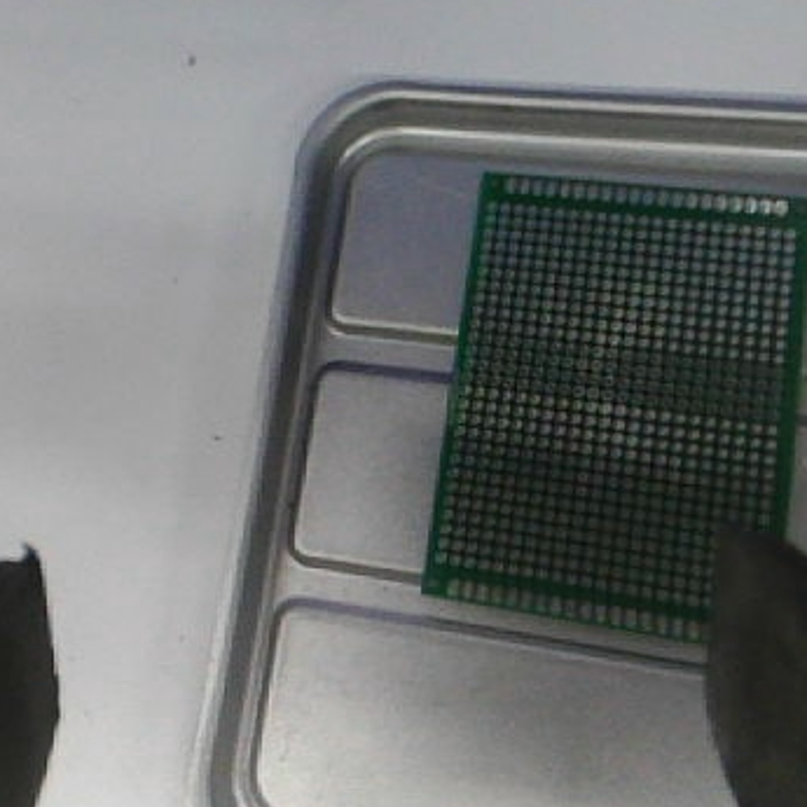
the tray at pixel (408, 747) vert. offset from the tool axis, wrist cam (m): down 0.070
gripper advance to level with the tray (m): 0.065
